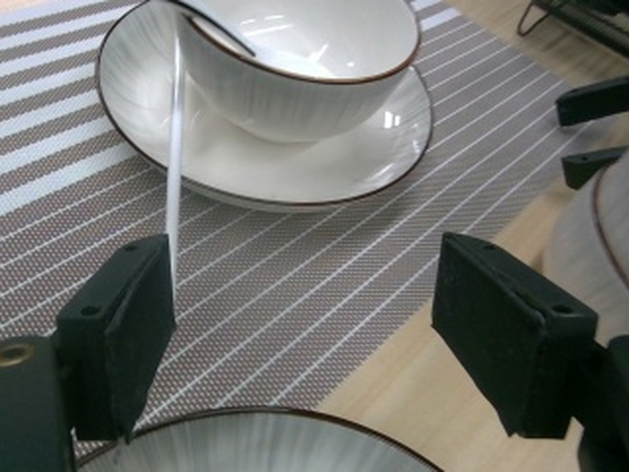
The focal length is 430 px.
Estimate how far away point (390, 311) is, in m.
0.200
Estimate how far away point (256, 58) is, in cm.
20.2
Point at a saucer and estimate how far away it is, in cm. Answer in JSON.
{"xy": [258, 174], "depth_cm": 22.2}
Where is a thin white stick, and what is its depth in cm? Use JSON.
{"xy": [177, 99], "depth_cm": 19.7}
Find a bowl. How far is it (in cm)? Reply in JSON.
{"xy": [293, 103], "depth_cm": 17.4}
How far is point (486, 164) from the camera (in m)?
0.269
